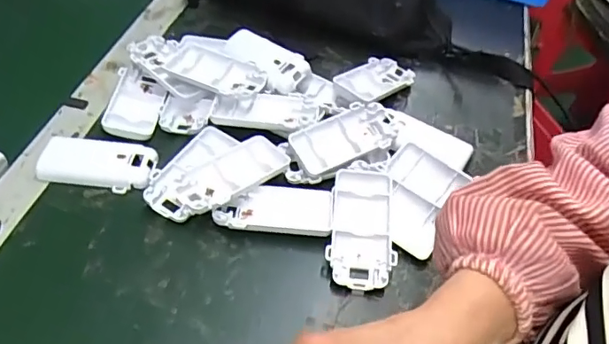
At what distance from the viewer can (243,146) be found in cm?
44.4

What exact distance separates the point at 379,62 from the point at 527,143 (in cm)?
17.0

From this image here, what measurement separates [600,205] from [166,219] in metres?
0.300

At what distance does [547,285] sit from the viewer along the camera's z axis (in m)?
0.273

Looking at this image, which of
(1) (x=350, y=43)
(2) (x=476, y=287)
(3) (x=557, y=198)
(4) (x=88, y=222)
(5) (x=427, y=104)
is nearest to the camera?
(2) (x=476, y=287)

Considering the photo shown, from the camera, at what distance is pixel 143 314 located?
35.8 centimetres

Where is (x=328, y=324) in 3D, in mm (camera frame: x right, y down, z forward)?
(17, 107, 363)

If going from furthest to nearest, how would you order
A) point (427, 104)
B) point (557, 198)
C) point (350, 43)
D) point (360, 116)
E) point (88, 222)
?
point (350, 43)
point (427, 104)
point (360, 116)
point (88, 222)
point (557, 198)

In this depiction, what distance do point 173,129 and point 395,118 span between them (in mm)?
204

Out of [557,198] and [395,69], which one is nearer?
[557,198]

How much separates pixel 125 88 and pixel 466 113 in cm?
33.8

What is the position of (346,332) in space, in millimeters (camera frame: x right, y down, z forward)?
(21, 79, 254)

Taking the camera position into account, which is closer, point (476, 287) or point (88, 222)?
point (476, 287)

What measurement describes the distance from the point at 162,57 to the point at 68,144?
13.4 centimetres

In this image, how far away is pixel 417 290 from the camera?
0.387 meters

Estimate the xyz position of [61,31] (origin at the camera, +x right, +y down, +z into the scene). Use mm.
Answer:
(-351, -203, 740)

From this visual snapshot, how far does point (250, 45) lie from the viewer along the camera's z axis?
1.653 feet

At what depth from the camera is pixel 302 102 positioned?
479mm

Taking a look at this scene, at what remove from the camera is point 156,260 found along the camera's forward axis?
38.5cm

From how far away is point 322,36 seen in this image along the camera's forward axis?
1.884 feet

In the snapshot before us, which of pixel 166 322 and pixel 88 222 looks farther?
pixel 88 222

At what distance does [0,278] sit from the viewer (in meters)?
0.369

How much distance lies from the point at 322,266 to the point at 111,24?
51.9 cm
